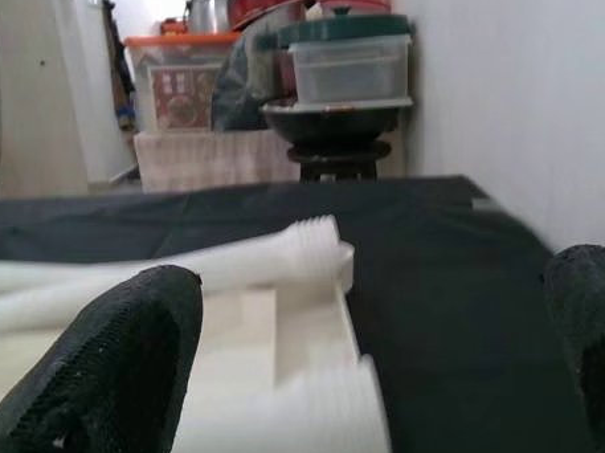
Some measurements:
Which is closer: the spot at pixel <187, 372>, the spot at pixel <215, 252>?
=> The spot at pixel <187, 372> is nearer.
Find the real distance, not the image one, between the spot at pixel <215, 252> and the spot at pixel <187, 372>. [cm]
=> About 35.0 cm apart.
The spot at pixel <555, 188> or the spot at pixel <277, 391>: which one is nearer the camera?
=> The spot at pixel <277, 391> is the nearer one.
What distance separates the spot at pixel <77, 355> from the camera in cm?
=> That's 7.1 cm.
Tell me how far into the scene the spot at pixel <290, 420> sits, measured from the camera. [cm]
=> I'd estimate 22.9 cm.
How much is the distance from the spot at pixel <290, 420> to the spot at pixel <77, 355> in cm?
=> roughly 17.3 cm
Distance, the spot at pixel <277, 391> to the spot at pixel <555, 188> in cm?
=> That's roughly 46.5 cm.
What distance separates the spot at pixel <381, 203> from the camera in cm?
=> Depth: 80.7 cm.
